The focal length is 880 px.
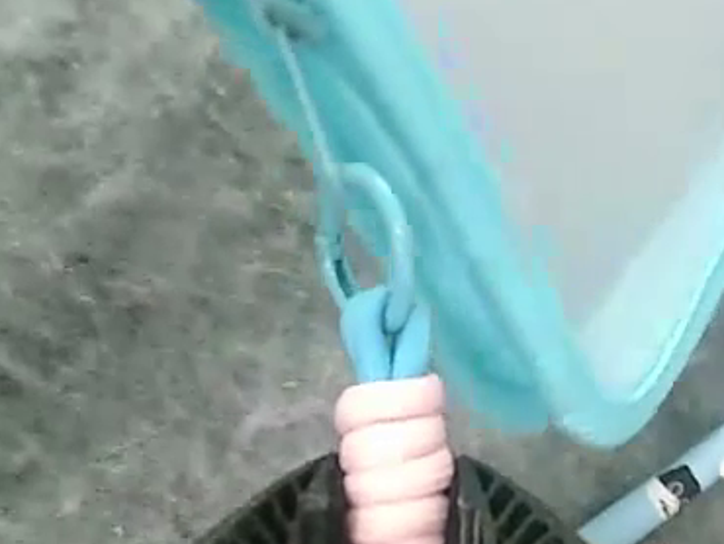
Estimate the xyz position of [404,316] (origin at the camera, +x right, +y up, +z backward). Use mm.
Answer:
(6, -6, -124)

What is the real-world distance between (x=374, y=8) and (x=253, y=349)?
0.387 feet

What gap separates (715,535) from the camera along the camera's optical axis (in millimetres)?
224

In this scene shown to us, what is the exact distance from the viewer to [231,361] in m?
0.221

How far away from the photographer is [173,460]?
0.705ft

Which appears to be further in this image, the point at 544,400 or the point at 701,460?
the point at 701,460

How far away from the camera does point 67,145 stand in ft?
0.754

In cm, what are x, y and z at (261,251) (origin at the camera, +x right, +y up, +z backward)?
(-2.5, 0.5, -22.8)

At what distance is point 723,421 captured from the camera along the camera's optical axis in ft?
0.757

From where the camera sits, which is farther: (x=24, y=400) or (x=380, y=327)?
(x=24, y=400)

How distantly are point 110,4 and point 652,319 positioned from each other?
6.23 inches

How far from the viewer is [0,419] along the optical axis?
0.214 m

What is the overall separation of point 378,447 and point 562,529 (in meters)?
0.028

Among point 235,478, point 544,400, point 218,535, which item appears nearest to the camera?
point 218,535

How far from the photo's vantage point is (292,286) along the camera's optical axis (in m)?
0.227

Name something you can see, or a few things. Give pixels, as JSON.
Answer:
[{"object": "zipper ring", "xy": [364, 241]}]

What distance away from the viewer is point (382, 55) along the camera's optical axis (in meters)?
0.122
